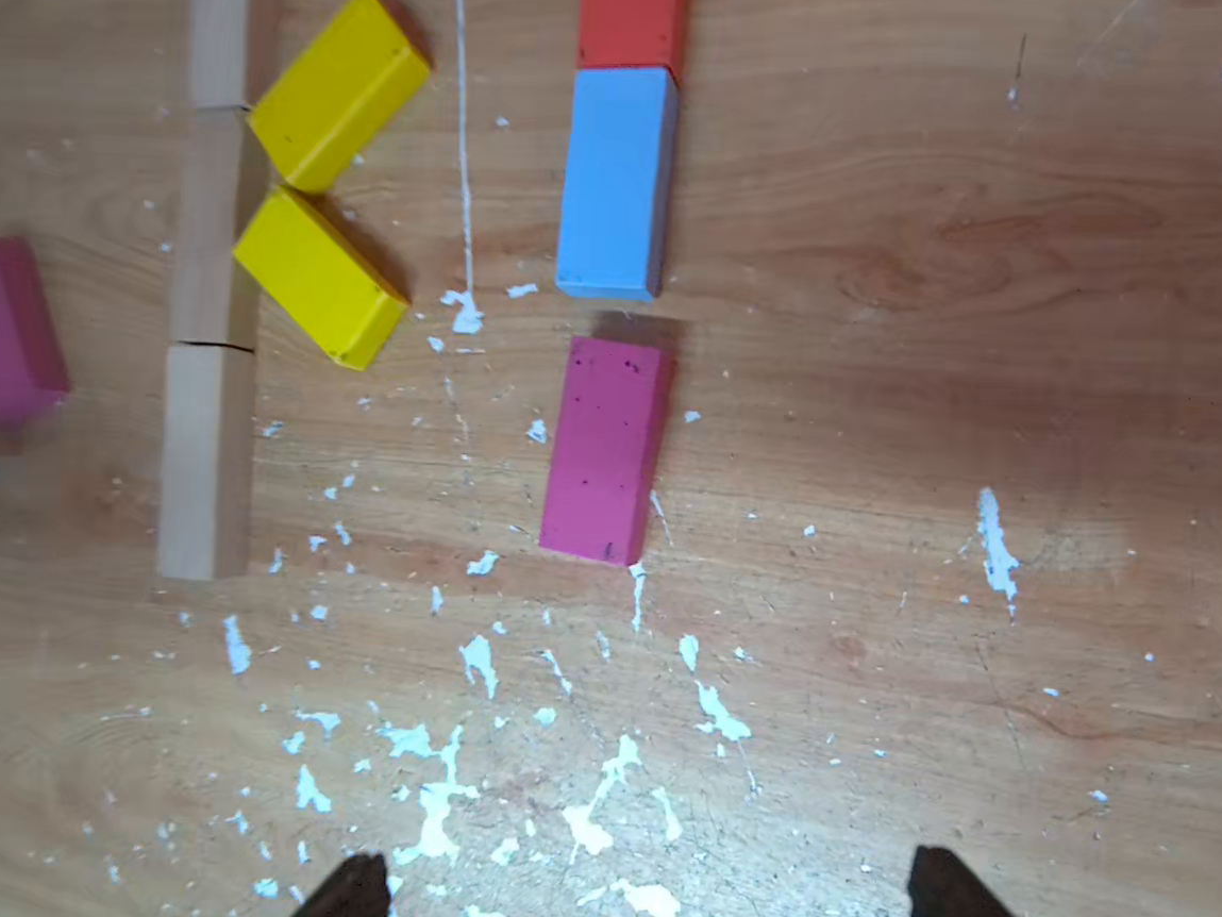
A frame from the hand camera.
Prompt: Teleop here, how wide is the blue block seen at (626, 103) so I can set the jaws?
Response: about 3.1 centimeters

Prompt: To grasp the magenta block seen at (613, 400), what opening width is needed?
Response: about 3.1 centimeters

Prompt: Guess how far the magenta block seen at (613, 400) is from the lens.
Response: about 21.2 centimeters

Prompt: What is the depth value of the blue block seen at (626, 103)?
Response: about 21.2 centimeters

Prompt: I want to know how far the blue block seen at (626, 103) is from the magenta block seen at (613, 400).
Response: about 8.2 centimeters

